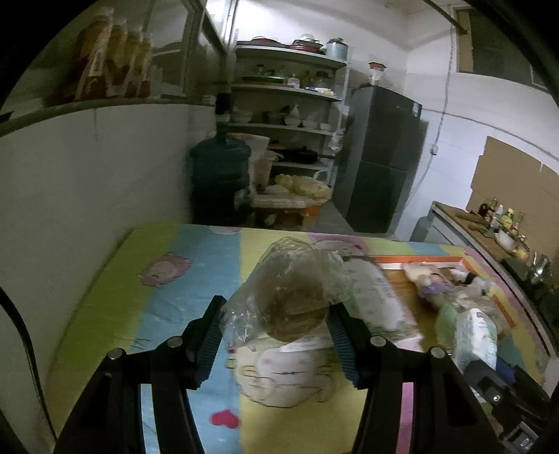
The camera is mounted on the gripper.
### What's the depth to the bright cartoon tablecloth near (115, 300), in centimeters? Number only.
23.4

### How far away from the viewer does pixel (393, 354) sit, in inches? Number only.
2.5

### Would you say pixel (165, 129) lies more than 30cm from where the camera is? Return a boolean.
true

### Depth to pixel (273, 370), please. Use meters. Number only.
0.197

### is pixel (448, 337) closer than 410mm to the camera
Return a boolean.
true

